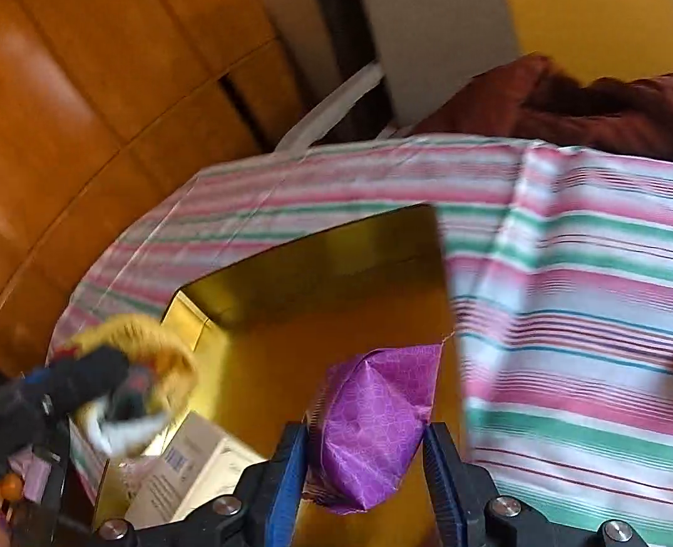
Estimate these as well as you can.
What's the camera's distance to the spot at 302,269?
Options: 68.9 centimeters | 135.7 centimeters | 35.0 centimeters
Answer: 35.0 centimeters
Estimate the real-world distance between the spot at 302,343 and the spot at 168,169.
Options: 49.3 centimeters | 173.3 centimeters | 92.4 centimeters
Answer: 92.4 centimeters
How far is the spot at 302,343 from where the picture was taken?
Options: 12.5 centimeters | 19.8 centimeters | 49.8 centimeters | 31.4 centimeters
Answer: 31.4 centimeters
How far is the spot at 198,136 from where the picture was taken?
Options: 534.6 centimeters | 185.0 centimeters | 108.8 centimeters | 314.5 centimeters
Answer: 108.8 centimeters
Need depth of the spot at 530,22 from the camera.
Options: 97.4 centimeters | 63.7 centimeters
Answer: 63.7 centimeters
Given the spot at 145,168 and the spot at 632,190, return the one farther from the camera.
Options: the spot at 145,168 | the spot at 632,190
Answer: the spot at 145,168
